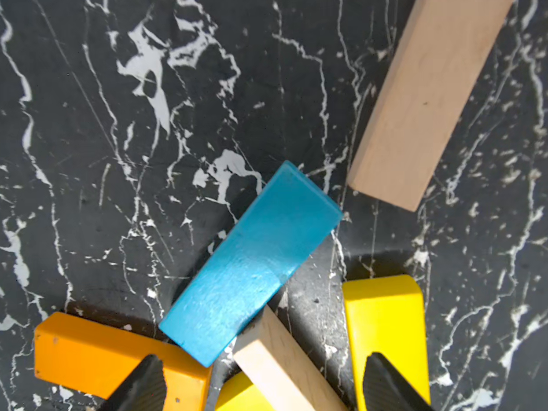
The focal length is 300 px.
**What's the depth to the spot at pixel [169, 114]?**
Approximately 12.4 cm

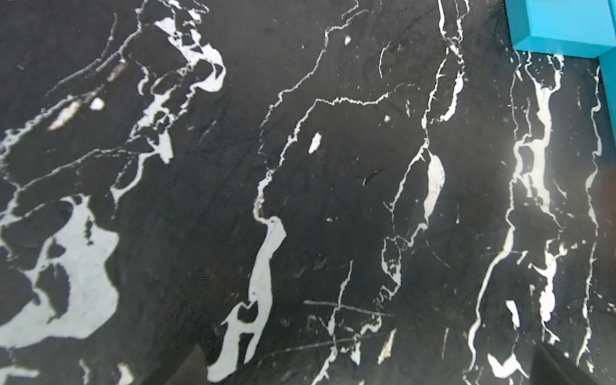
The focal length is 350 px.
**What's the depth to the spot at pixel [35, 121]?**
Approximately 12.9 cm

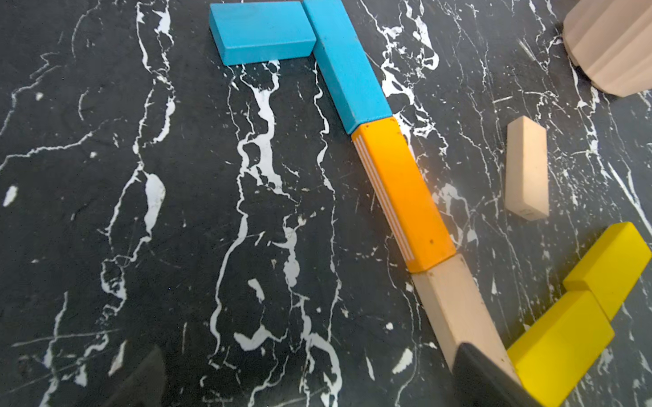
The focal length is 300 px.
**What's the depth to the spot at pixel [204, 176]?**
Approximately 15.1 cm

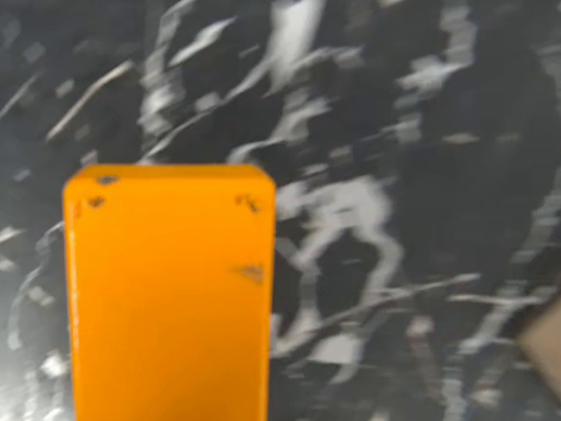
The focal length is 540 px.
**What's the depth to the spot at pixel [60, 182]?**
Approximately 10.5 cm

